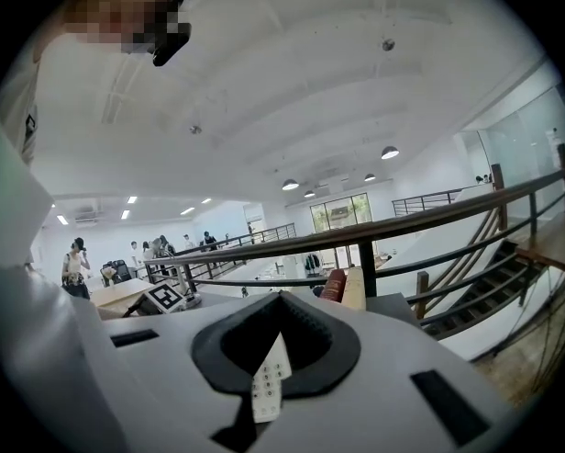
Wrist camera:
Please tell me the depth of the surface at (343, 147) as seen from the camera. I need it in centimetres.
438.2 cm.
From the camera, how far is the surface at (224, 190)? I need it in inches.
I'd say 161.7 in.
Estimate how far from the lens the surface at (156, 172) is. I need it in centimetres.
Maybe 240.3 cm.
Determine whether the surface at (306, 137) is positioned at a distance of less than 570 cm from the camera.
yes
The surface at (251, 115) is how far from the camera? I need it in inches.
Somewhere near 103.5 in.
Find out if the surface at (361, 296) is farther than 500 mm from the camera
no
